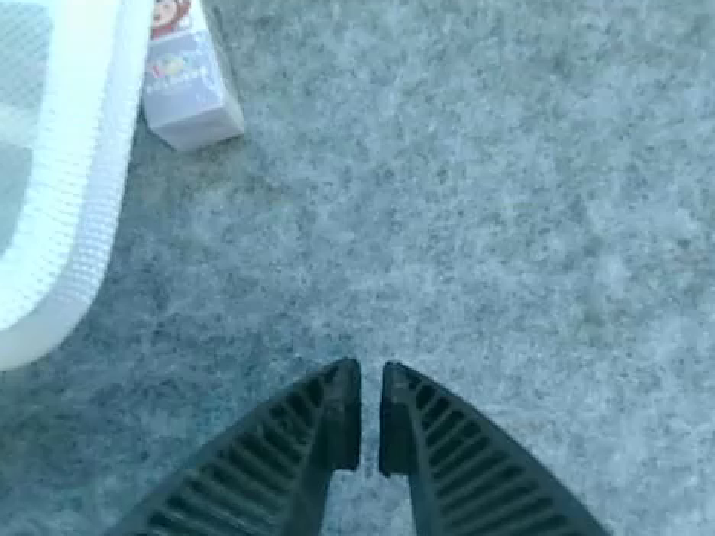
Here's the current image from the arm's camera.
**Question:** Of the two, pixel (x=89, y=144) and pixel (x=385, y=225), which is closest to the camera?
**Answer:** Pixel (x=89, y=144).

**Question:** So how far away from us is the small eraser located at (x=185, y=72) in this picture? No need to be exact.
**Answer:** 137 millimetres.

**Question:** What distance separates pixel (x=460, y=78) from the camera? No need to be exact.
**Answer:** 146 millimetres.

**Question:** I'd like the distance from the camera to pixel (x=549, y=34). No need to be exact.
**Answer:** 145 millimetres.

